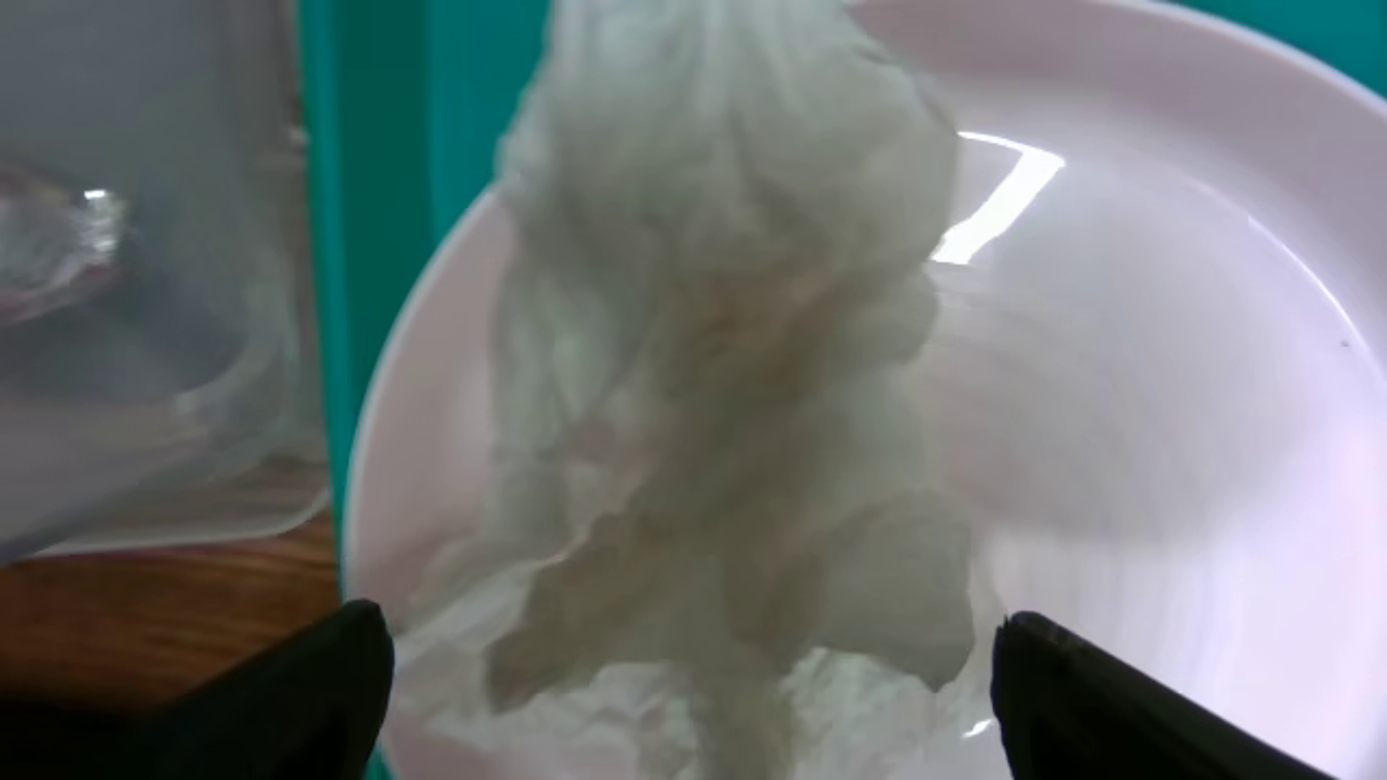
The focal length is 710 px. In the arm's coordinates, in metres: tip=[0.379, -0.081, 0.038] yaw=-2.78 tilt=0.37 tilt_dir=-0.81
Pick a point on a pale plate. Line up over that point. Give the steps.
Pale plate: at (1154, 401)
Spot straight below the gripper: (708, 580)
Offset right in the image ≈ 0.071 m
Offset up in the image ≈ 0.031 m
Image right, in the arm's axes = (cos(yaw), sin(yaw)) = (cos(-2.78), sin(-2.78)) = (-0.935, -0.354)
Image up, in the arm's axes = (-sin(yaw), cos(yaw)) = (0.354, -0.935)
Move = offset right × image right + offset up × image up = 0.071 × (-0.935, -0.354) + 0.031 × (0.354, -0.935) = (-0.055, -0.054) m
Goal = tip + move = (0.379, -0.081) + (-0.055, -0.054) = (0.324, -0.135) m
Distance to move = √((-0.055)² + (-0.054)²) = 0.077 m
Lined up before the move (within 0.02 m)? 0.077 ≥ 0.02, so no
